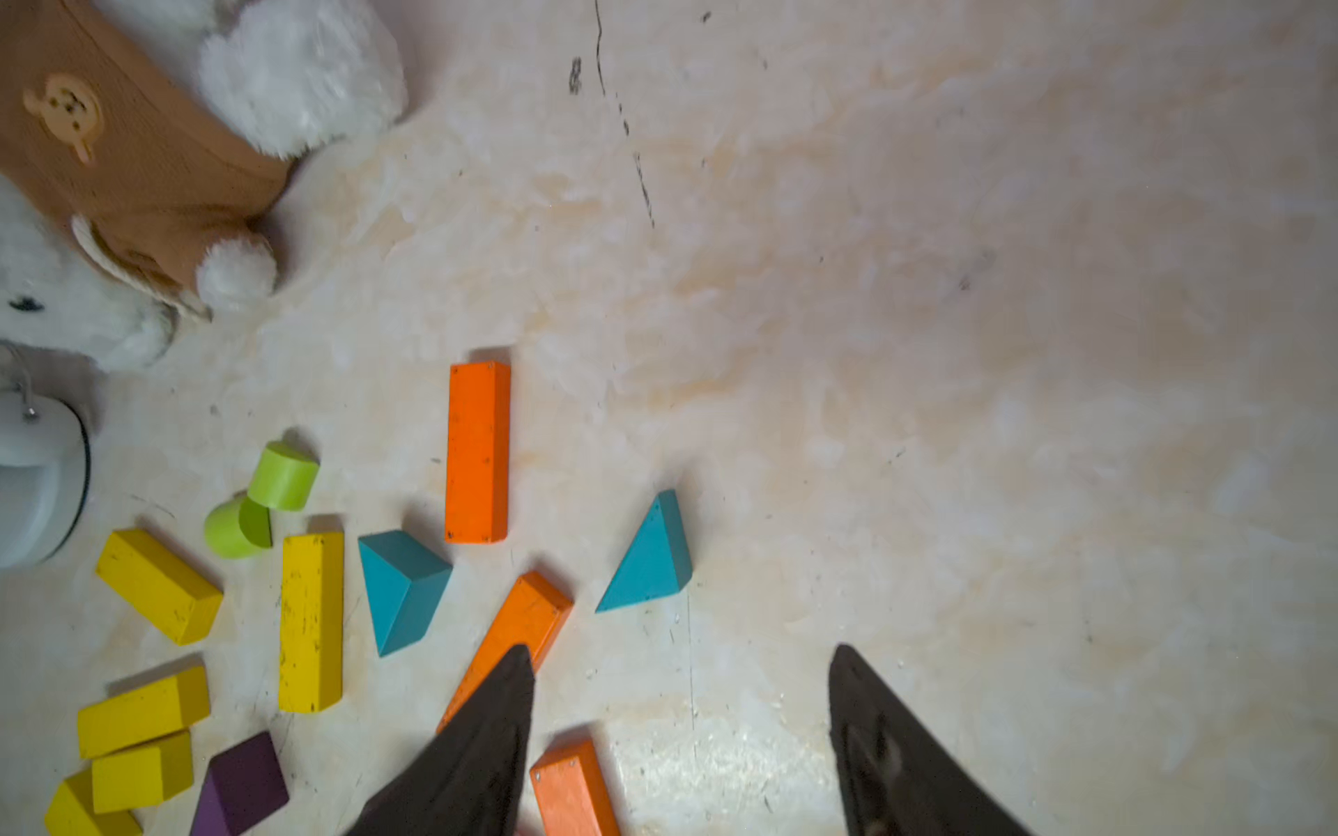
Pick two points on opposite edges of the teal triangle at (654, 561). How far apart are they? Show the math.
Real size ≈ 3.1 cm
Opposite edges: (629, 548), (689, 580)
Apparent size = √((689 − 629)² + (580 − 548)²) = 68 px
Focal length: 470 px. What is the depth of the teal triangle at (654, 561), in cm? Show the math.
Distance from the camera = focal length × real size / apparent size = 470 × 3.1 / 68 = 21.4 cm
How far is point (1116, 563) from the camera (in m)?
0.189
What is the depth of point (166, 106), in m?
0.257
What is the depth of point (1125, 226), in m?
0.204
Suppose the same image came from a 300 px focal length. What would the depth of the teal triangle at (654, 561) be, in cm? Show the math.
Distance from the camera = focal length × real size / apparent size = 300 × 3.1 / 68 = 13.7 cm
